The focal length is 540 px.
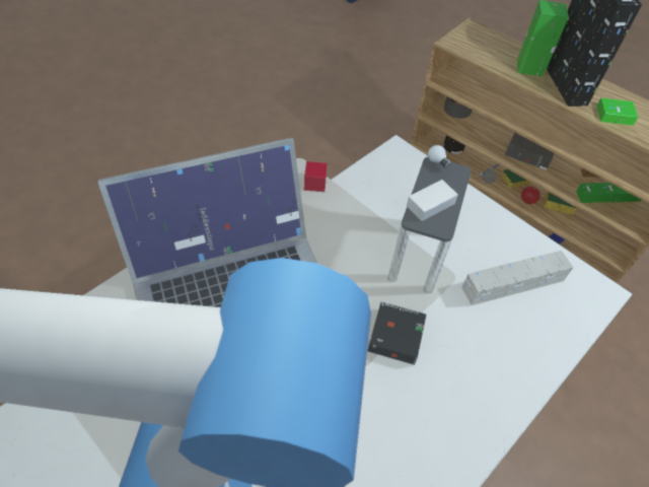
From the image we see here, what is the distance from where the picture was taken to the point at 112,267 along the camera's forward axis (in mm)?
1926

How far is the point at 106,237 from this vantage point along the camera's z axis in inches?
78.84

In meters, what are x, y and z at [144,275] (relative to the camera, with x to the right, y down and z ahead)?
(-0.310, 0.055, 0.939)

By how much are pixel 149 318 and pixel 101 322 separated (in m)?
0.032

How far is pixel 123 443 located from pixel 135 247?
310mm

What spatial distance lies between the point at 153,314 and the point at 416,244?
73.5cm

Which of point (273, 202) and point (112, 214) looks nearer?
point (112, 214)

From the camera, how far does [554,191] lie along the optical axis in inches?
65.67

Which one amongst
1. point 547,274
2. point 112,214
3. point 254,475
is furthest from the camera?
point 547,274

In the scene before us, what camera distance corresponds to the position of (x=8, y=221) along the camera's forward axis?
2.027m

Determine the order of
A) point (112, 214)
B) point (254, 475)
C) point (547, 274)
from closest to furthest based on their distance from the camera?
1. point (254, 475)
2. point (112, 214)
3. point (547, 274)

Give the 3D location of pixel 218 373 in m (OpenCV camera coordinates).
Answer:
(-0.062, 0.076, 0.317)

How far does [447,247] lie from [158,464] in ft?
1.762

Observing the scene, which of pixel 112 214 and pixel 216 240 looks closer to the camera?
pixel 112 214

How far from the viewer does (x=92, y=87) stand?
2.517 meters

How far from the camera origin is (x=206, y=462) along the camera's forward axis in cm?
34.0

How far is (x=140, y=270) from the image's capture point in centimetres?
93.2

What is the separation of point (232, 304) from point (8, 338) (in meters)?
0.154

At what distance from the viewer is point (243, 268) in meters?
0.367

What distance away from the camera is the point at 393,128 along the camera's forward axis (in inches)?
96.18

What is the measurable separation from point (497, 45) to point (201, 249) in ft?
3.873

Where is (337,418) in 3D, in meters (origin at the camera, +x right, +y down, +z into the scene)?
(0.007, 0.100, 0.310)
